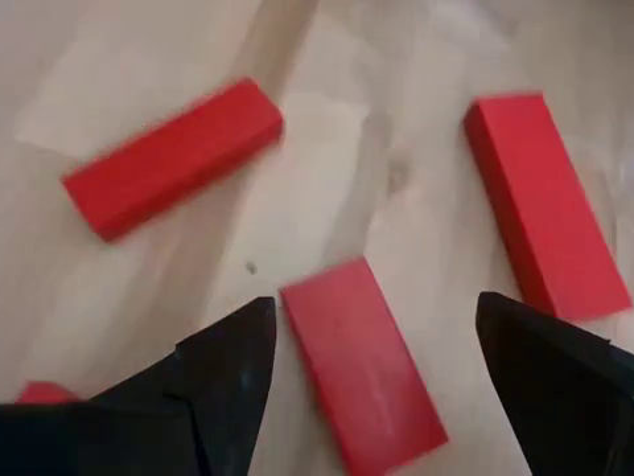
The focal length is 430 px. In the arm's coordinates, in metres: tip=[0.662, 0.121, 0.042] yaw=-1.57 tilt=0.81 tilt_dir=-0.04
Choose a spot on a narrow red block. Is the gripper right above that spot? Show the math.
Narrow red block: at (571, 283)
Where the gripper would land: (365, 332)
Gap right in the picture ≈ 0.065 m
Gap up in the picture ≈ 0.016 m
Picture right, in the arm's axes = (cos(yaw), sin(yaw)) = (cos(-1.57), sin(-1.57)) = (0.001, -1.000)
Picture up, in the arm's axes = (-sin(yaw), cos(yaw)) = (1.000, 0.001)
Move = gap right × picture right + gap up × picture up = 0.065 × (0.001, -1.000) + 0.016 × (1.000, 0.001) = (0.016, -0.065) m
New position = tip + move = (0.662, 0.121) + (0.016, -0.065) = (0.678, 0.056) m
Distance to move = √(0.016² + (-0.065)²) = 0.067 m
Lined up (within 0.02 m)? 0.067 ≥ 0.02, so no
